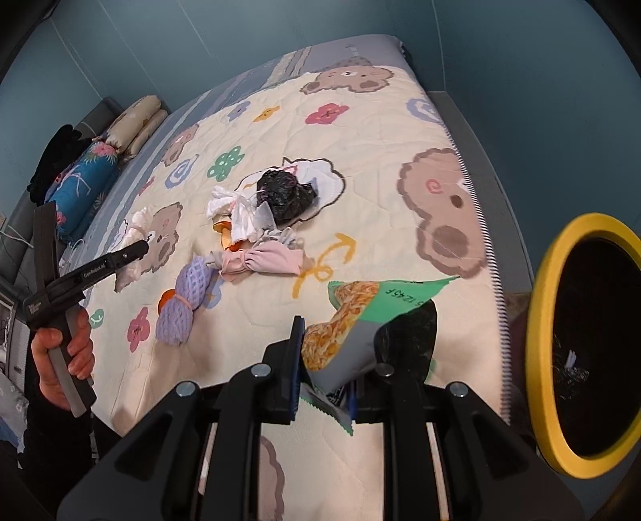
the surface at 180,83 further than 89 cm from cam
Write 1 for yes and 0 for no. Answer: 1
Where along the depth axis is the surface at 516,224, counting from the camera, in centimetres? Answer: 68.5 cm
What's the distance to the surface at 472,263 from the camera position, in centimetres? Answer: 20.1 cm
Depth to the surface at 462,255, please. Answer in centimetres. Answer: 20.8 cm
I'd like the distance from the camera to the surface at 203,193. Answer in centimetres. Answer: 43.5 cm
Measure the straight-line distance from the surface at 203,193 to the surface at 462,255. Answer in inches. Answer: 17.7 in
